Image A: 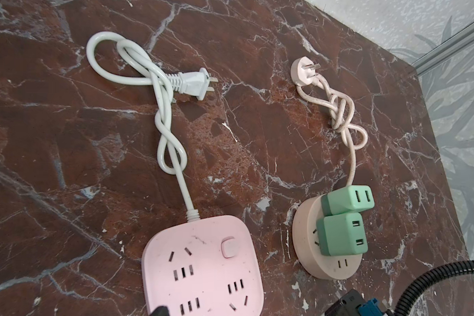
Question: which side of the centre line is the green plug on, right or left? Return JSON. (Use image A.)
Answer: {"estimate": "right"}

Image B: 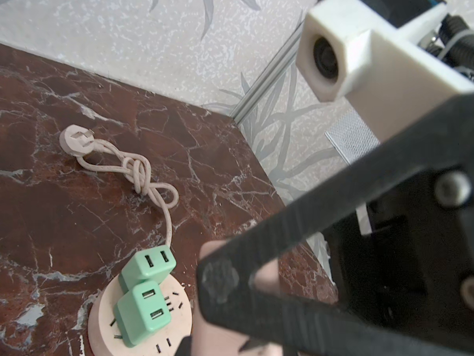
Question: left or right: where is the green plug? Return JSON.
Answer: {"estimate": "left"}

